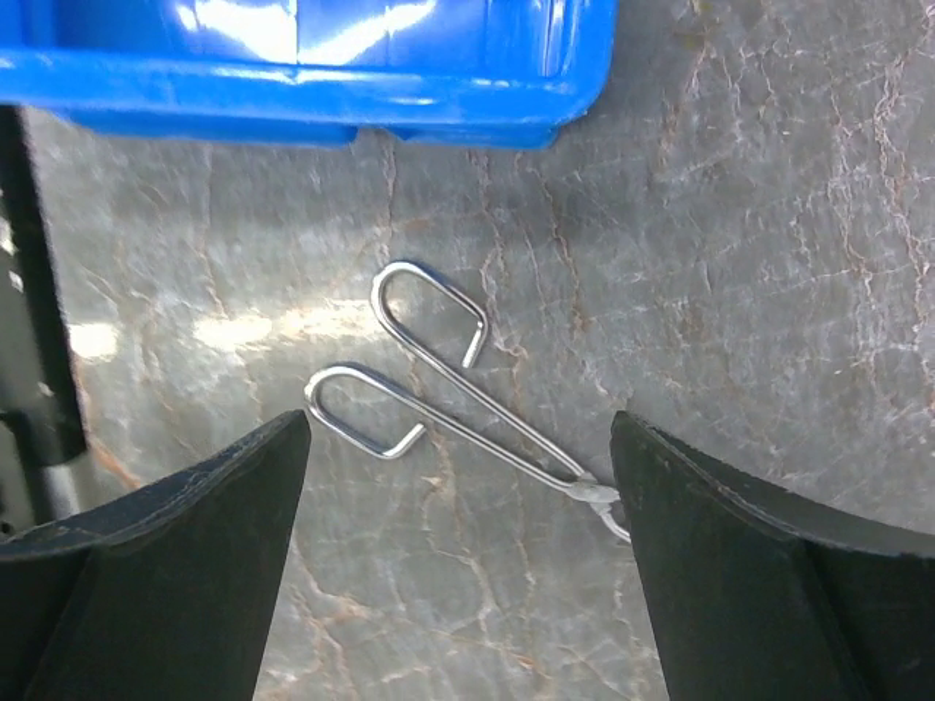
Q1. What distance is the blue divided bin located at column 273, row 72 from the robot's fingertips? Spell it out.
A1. ninety-six millimetres

